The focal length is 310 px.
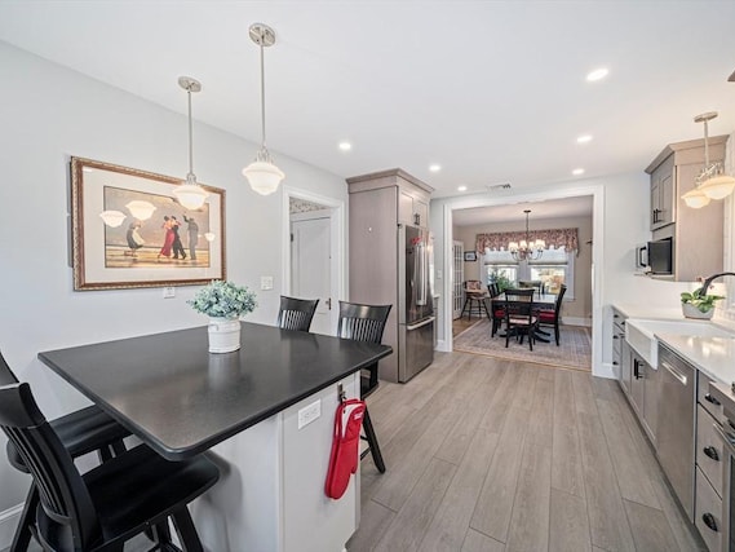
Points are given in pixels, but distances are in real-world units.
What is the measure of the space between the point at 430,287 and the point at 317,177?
2092 mm

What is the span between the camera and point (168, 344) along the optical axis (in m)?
1.85

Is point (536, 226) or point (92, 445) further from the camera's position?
point (536, 226)

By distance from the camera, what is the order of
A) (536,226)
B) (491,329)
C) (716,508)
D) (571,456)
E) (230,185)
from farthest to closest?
(536,226) > (491,329) > (230,185) > (571,456) > (716,508)

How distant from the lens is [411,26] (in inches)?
58.5

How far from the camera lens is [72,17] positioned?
4.80ft

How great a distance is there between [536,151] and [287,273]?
9.18 ft

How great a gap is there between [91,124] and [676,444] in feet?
13.0

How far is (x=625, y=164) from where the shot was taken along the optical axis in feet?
11.1

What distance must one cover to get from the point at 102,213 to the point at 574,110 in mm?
3311

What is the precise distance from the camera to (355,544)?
153cm

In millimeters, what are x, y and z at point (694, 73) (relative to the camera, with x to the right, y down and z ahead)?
(1950, -1211, 1801)

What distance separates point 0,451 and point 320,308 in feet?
9.27

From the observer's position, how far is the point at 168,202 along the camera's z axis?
226 cm

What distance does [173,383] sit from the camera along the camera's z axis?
1.23 m

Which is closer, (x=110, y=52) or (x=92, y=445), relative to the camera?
(x=92, y=445)

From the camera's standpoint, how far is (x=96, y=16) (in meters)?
1.45

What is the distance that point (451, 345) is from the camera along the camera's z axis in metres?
4.97

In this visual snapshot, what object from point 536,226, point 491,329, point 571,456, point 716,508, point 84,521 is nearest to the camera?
point 84,521

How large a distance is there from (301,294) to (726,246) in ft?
14.6

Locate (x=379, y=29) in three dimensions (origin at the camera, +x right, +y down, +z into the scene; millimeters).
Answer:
(58, -1216, 1505)

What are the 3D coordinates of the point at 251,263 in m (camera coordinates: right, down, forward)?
(-1.08, -0.12, 2.85)

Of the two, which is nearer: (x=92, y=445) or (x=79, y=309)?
(x=92, y=445)
